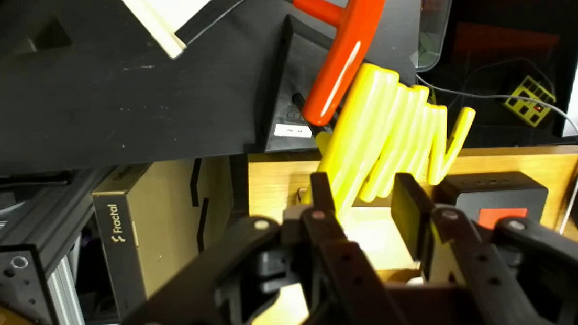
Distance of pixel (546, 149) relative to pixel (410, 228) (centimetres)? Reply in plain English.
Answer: The distance from pixel (410, 228) to pixel (546, 149) is 44.7 centimeters.
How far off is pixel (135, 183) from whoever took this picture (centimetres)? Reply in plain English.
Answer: The picture puts pixel (135, 183) at a depth of 57.9 centimeters.
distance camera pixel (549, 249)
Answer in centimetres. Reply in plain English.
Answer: Relative to the camera, pixel (549, 249) sits at a depth of 10.8 centimeters.
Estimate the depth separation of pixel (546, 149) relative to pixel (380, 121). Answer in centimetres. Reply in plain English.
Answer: The range offset of pixel (546, 149) beyond pixel (380, 121) is 24.4 centimeters.
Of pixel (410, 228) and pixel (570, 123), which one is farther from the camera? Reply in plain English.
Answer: Of the two, pixel (570, 123) and pixel (410, 228), the farther is pixel (570, 123).
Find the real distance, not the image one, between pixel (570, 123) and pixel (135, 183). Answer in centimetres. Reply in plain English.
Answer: Measured in 3D, the distance from pixel (570, 123) to pixel (135, 183) is 66.2 centimeters.
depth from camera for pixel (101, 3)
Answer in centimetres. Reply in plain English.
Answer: In this image, the depth of pixel (101, 3) is roughly 37.8 centimeters.
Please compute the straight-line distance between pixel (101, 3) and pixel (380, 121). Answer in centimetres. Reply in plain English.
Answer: Measured point to point, pixel (101, 3) and pixel (380, 121) are 30.7 centimeters apart.
